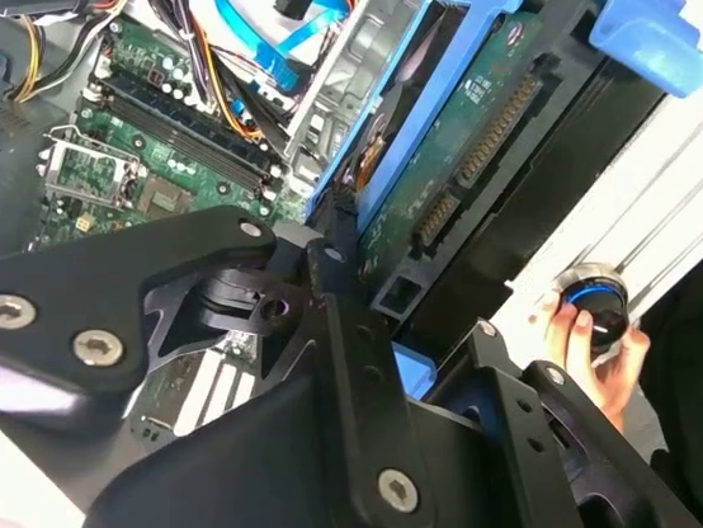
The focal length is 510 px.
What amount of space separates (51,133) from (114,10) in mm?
104

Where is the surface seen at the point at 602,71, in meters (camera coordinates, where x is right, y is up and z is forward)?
(0.049, 0.038, 0.099)

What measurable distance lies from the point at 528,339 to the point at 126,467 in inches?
18.66

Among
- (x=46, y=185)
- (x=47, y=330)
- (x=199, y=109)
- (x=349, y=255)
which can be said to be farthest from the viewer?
(x=46, y=185)

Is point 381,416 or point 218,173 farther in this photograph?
point 218,173

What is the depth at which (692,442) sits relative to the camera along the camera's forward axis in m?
0.596

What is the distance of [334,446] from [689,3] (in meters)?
0.436

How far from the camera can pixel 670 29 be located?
9.0cm

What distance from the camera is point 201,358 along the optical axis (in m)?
0.494

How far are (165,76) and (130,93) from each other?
29 mm

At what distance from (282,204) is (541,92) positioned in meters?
0.338

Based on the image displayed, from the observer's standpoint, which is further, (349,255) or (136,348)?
(349,255)

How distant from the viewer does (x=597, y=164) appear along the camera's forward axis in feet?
0.354

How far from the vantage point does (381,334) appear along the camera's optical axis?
0.297 ft

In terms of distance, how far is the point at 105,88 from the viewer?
1.209ft

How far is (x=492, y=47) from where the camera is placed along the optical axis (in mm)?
122

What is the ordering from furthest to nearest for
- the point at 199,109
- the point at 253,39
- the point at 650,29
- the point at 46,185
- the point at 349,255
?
the point at 46,185
the point at 199,109
the point at 253,39
the point at 349,255
the point at 650,29

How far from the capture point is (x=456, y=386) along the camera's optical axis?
10.9 cm

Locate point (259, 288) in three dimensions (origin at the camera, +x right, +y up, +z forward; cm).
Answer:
(-1.9, -0.5, 10.4)

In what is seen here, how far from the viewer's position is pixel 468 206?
0.371ft

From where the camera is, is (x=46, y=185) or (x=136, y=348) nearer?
(x=136, y=348)

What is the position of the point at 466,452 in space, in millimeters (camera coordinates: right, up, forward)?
(19, -32, 84)

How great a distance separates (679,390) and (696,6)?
0.450 m
